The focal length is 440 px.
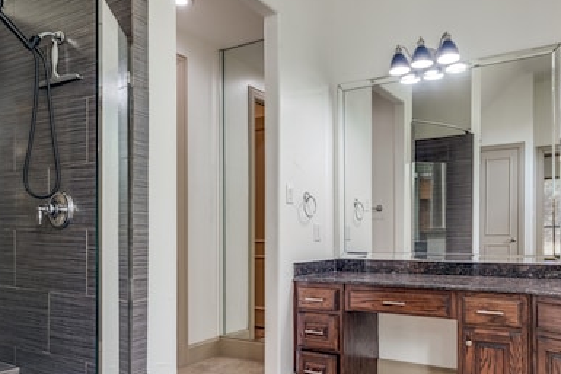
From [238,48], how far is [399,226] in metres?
2.14

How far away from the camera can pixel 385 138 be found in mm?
3030

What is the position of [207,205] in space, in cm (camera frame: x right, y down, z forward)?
(-59, 17, 380)

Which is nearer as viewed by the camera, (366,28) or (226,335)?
(366,28)

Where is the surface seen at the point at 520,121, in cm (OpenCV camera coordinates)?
(146, -40, 251)

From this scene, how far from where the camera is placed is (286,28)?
9.44 feet

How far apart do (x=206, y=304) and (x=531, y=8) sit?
317 cm

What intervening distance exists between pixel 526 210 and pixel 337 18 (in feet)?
6.40

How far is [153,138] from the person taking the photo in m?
2.04

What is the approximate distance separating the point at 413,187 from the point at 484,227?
546 mm

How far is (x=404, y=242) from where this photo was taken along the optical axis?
286 cm

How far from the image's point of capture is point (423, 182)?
283cm

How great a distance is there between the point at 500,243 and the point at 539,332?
0.70 m

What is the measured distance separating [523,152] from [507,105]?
0.31m

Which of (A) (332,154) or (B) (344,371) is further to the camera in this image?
(A) (332,154)

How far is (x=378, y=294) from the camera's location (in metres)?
2.44

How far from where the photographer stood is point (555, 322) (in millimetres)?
1833

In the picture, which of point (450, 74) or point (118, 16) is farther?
point (450, 74)

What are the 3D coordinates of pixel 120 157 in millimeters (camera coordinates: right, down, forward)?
(-590, -100, 1772)

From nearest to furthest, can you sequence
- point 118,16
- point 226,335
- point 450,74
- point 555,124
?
point 118,16, point 555,124, point 450,74, point 226,335

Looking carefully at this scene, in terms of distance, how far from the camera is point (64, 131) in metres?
2.01

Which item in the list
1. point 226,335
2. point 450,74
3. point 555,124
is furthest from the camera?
point 226,335

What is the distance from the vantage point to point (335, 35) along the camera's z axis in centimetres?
334
